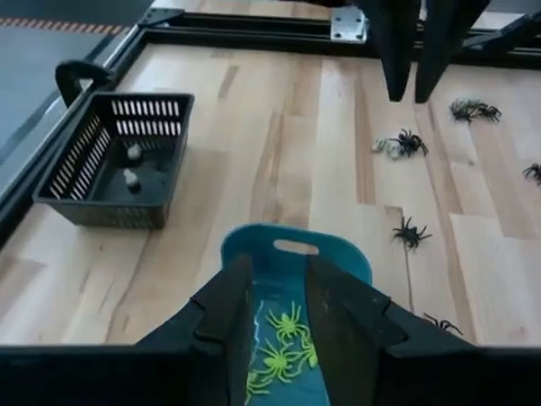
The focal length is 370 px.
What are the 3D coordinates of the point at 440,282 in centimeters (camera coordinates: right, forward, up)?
(13.8, 30.7, -6.5)

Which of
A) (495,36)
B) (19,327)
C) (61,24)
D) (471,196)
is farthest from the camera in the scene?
(61,24)

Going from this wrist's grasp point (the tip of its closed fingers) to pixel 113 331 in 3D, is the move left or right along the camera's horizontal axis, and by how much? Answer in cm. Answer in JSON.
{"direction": "left", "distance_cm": 12.3}

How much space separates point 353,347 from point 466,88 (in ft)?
1.692

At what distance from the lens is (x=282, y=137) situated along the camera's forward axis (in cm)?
42.0

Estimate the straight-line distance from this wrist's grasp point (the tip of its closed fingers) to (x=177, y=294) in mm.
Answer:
205

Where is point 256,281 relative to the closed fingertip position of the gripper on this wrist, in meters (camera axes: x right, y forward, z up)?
(-0.015, 0.185, -0.043)

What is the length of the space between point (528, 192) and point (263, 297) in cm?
28.7

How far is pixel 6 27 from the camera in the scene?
239.8 centimetres

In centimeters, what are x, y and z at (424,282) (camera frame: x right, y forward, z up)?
(12.6, 30.7, -6.5)

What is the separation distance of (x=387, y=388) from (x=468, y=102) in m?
0.493

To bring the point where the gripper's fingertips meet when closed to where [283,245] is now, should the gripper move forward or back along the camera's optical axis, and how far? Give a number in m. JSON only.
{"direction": "forward", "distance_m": 0.205}

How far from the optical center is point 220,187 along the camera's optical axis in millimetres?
368

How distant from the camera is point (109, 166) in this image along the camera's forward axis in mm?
382

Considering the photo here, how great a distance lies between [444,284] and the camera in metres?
0.306

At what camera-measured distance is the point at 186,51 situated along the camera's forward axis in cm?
54.0

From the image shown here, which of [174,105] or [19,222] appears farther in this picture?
[174,105]

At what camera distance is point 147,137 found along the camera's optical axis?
0.404 meters

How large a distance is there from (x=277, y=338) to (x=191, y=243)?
0.378 feet

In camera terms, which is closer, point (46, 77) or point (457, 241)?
point (457, 241)

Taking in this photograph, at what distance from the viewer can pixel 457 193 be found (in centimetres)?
37.2

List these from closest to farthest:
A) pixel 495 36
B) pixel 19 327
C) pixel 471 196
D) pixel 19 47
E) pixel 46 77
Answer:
pixel 19 327 → pixel 471 196 → pixel 495 36 → pixel 46 77 → pixel 19 47

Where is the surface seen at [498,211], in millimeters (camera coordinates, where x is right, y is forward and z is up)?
(216, 359, -8)

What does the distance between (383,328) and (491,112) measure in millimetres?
479

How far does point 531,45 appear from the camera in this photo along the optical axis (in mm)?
532

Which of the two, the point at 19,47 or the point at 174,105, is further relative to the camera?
the point at 19,47

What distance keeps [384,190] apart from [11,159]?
1792 millimetres
